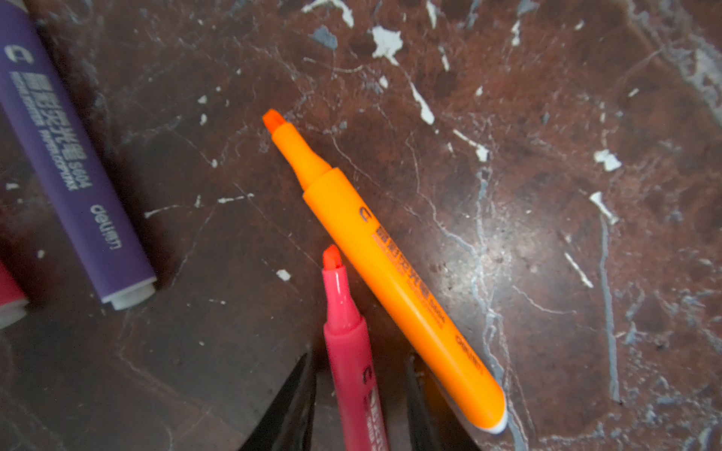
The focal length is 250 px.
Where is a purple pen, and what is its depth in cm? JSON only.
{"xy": [103, 223], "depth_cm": 8.6}
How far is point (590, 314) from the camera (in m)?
0.091
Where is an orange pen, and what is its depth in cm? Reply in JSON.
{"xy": [347, 218], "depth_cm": 7.9}
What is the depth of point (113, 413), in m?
0.108
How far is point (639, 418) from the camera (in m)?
0.095
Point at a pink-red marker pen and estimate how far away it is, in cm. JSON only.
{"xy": [344, 327], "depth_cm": 8.4}
